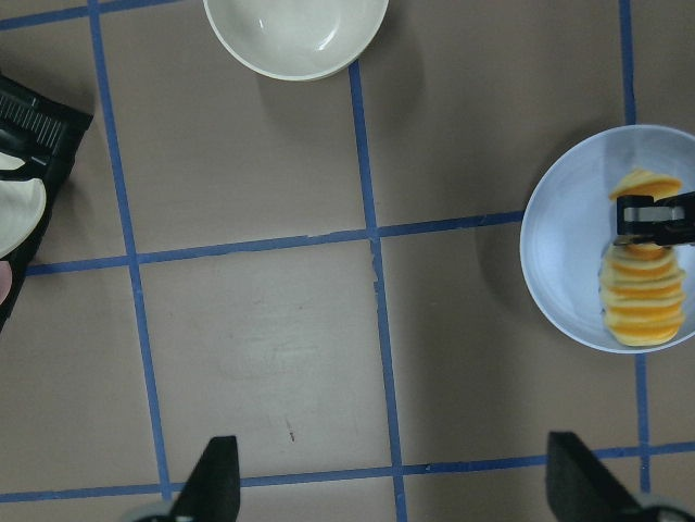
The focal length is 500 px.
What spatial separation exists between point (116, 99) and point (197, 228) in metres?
0.145

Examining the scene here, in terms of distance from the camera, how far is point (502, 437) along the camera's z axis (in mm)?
496

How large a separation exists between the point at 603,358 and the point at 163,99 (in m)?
0.488

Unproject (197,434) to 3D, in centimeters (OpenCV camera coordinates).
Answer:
(-15.7, 17.5, 51.5)

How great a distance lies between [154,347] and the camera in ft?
1.667

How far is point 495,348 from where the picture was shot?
0.487 meters

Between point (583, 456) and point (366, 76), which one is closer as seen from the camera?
point (583, 456)

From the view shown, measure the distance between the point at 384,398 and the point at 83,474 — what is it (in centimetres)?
32.9

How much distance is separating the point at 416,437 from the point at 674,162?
1.144ft

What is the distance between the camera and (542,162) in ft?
1.526

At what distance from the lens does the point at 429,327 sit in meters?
0.488

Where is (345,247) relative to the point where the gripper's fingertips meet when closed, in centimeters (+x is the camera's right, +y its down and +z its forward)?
(-1.7, -7.3, 32.5)

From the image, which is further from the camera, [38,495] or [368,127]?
[38,495]

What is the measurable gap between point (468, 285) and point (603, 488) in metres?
0.374

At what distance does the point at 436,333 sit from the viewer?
19.23 inches

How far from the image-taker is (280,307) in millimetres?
496

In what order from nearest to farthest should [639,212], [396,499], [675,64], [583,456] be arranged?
1. [583,456]
2. [639,212]
3. [675,64]
4. [396,499]

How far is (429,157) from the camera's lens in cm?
47.1

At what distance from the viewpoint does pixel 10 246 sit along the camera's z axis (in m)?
0.412

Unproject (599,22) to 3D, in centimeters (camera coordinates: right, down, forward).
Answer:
(22.3, -21.5, 44.8)

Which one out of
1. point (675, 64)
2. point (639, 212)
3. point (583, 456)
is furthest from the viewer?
point (675, 64)

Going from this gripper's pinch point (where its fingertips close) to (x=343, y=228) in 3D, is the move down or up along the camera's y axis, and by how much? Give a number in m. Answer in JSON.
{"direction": "up", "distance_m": 0.090}

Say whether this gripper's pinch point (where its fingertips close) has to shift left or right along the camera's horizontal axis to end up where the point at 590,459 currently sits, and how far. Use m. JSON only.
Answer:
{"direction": "right", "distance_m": 0.048}

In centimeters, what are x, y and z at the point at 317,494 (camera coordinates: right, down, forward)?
(-3.3, 23.6, 51.4)

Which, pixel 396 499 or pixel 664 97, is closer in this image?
pixel 664 97

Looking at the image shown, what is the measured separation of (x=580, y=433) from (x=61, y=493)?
1.766ft

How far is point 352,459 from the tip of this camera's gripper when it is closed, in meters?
0.375
